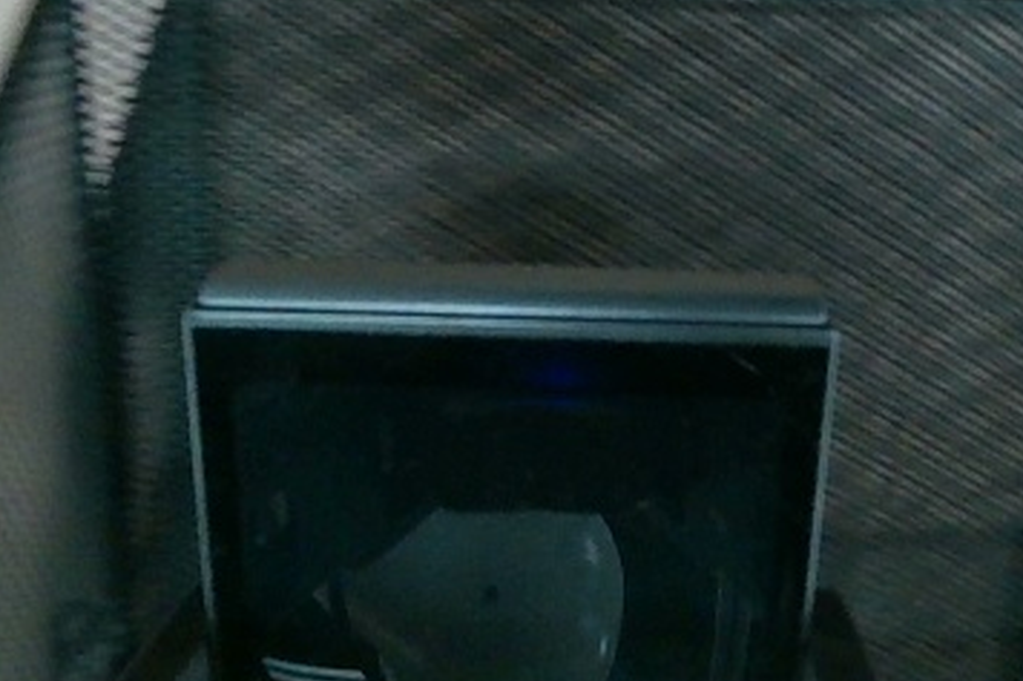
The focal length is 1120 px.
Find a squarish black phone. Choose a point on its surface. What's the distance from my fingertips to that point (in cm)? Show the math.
Where the fingertips would meet: at (523, 630), depth ≈ 16.4 cm
Squarish black phone: at (512, 607), depth ≈ 13.2 cm
Forward = object depth - fingertip depth = 13.2 - 16.4 = -3.2 cm
Right of the fingertips ≈ 0.1 cm
Down from the fingertips ≈ -1.4 cm
Straight-line distance = √(forward² + right² + down²) = √((-3.2)² + 0.1² + (-1.4)²) = 3.5 cm
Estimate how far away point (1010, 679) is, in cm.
33.0
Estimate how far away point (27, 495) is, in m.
0.188
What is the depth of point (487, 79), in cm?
27.6
